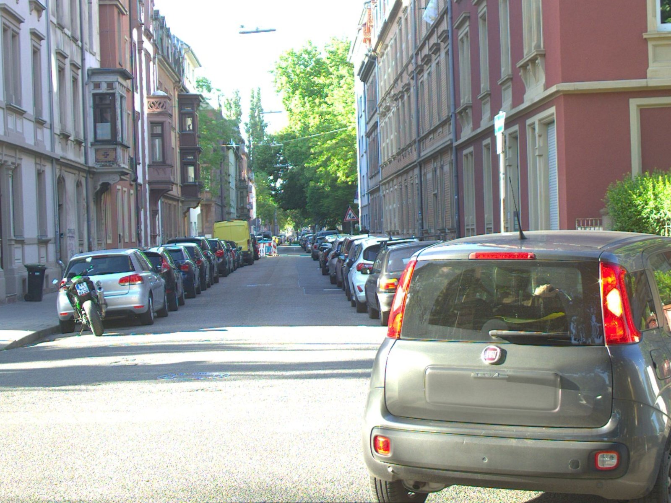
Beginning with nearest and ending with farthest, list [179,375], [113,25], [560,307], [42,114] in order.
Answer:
1. [560,307]
2. [179,375]
3. [42,114]
4. [113,25]

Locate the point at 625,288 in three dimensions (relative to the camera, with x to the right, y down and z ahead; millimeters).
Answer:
(1398, 178, 6955)

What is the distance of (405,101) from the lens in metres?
68.8

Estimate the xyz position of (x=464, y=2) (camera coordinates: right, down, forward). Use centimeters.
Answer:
(388, -748, 4338)

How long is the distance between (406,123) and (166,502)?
62057 mm

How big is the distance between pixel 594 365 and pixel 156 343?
48.3 ft

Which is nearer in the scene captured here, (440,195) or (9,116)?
(9,116)

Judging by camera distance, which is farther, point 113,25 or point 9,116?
point 113,25

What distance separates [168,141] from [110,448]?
62.4m

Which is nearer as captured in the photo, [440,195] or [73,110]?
[73,110]

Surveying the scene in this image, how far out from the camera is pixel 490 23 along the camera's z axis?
125 feet

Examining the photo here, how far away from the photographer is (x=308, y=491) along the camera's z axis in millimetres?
8405

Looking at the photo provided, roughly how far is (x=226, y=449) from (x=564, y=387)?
3746 millimetres

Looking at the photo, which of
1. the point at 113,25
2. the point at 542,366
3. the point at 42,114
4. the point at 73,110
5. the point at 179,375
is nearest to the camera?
the point at 542,366

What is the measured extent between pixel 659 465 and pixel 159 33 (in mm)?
64583

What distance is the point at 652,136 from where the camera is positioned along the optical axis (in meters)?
26.3

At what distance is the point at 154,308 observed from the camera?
2643 cm

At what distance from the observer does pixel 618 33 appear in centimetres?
2633

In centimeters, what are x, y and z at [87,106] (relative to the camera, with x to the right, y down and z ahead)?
(-806, -467, 4656)

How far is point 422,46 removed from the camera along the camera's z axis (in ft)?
193

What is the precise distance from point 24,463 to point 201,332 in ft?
46.2

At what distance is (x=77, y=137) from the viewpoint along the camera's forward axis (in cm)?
4434

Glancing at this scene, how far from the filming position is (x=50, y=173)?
3928 cm
